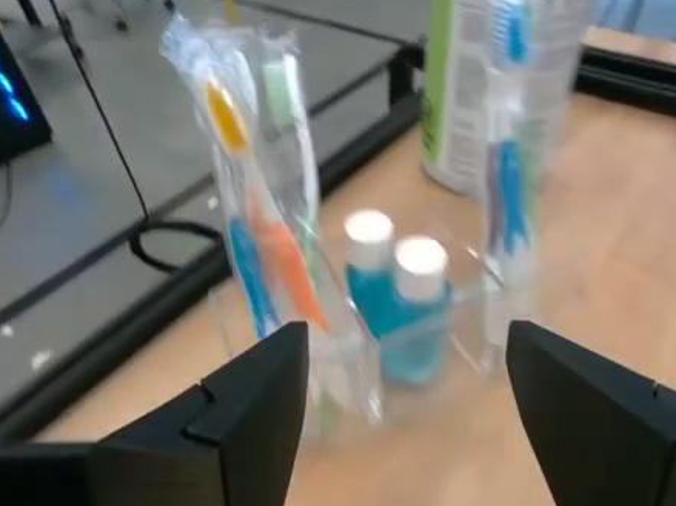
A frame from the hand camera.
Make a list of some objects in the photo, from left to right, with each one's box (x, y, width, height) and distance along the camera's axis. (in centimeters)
wrapped toothbrush: [162, 15, 217, 416], 19.8 cm
clear plastic organizer: [208, 220, 303, 224], 24.0 cm
blue mouthwash bottle: [343, 211, 51, 129], 23.5 cm
blue mouthwash bottle: [380, 237, 71, 149], 24.6 cm

